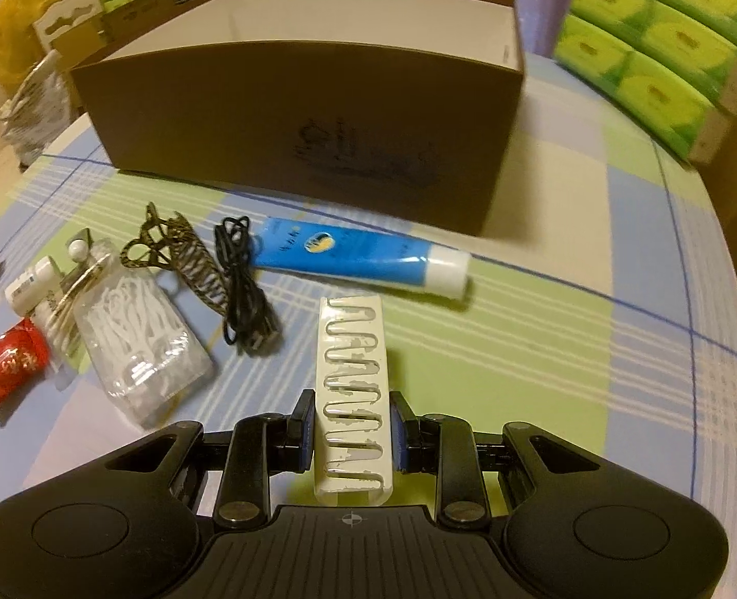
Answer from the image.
Operator: From the camera's point of view, is the spot at pixel (137, 161) or the spot at pixel (272, 301) farther away?
Robot: the spot at pixel (137, 161)
Operator: Could you tell me how far apart the spot at pixel (137, 161) and the spot at pixel (148, 414) really are?
Robot: about 9.3 inches
Operator: Can you tell me which is farther away, the spot at pixel (148, 414) or the spot at pixel (165, 9)?
Robot: the spot at pixel (165, 9)
